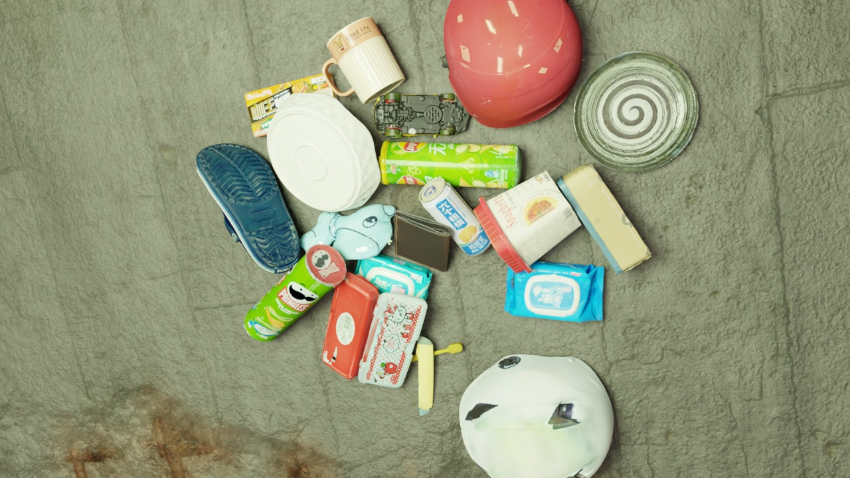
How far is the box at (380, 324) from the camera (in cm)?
101.3
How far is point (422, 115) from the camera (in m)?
0.948
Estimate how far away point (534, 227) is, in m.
0.864
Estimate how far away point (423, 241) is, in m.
0.971
